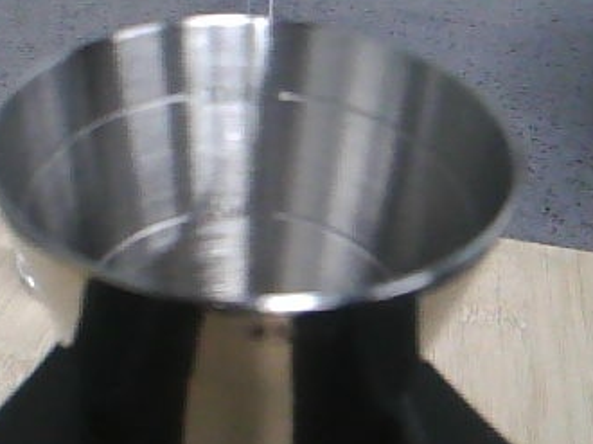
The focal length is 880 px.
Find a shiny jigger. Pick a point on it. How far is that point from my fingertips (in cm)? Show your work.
Where the fingertips would meet: pixel (233, 354), depth ≈ 11.6 cm
Shiny jigger: pixel (238, 196), depth ≈ 10.7 cm
Ahead = object depth - fingertip depth = 10.7 - 11.6 = -0.9 cm
Right of the fingertips ≈ 0.1 cm
Down from the fingertips ≈ -2.2 cm
Total distance = √(ahead² + right² + down²) = √((-0.9)² + 0.1² + (-2.2)²) = 2.4 cm
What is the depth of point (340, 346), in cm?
6.6
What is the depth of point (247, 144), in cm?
10.6
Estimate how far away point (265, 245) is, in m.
0.106
